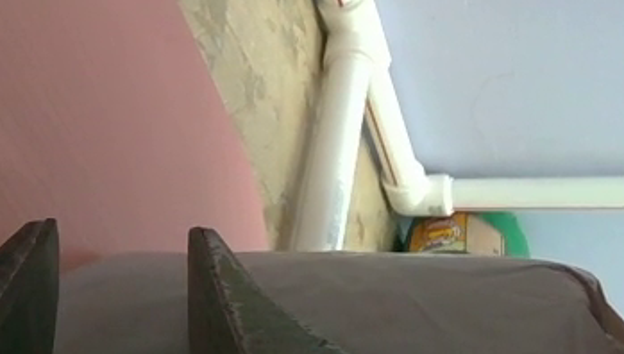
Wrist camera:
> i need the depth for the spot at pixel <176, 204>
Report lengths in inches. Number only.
9.5
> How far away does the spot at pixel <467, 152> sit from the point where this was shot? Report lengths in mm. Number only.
631
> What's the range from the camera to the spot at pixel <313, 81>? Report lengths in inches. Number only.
18.8
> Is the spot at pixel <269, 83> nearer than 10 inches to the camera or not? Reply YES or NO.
NO
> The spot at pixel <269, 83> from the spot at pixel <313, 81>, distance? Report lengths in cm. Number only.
7.3
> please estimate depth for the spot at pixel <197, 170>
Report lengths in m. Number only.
0.257
